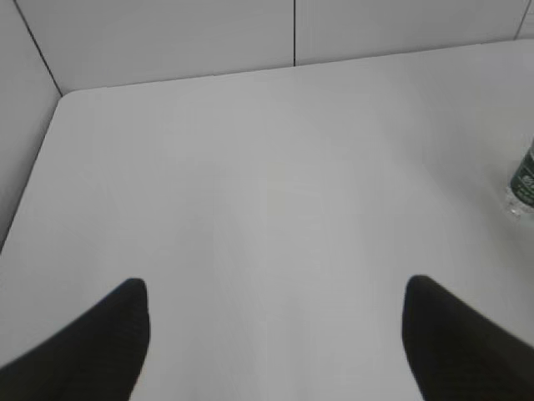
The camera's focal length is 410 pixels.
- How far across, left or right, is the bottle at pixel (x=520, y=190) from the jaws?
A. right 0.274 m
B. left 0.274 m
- A
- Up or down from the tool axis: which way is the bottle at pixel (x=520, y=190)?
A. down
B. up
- A
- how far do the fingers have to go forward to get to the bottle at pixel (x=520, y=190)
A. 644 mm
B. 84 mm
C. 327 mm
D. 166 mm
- C
